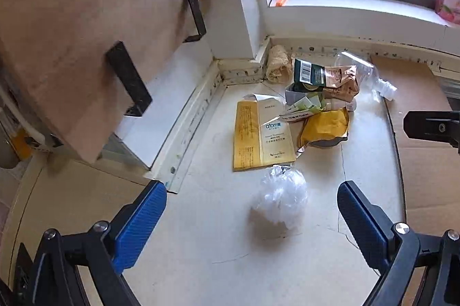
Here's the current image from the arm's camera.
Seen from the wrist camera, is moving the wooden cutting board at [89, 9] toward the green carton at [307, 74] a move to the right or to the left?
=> right
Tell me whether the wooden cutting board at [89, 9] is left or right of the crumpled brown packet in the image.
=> left
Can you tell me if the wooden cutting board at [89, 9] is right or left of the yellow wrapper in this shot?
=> left
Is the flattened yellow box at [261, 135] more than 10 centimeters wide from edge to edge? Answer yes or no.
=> No.
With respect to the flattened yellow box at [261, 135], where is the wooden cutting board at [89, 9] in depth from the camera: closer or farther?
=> closer
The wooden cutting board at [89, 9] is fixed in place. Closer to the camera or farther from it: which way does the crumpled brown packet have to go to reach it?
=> closer
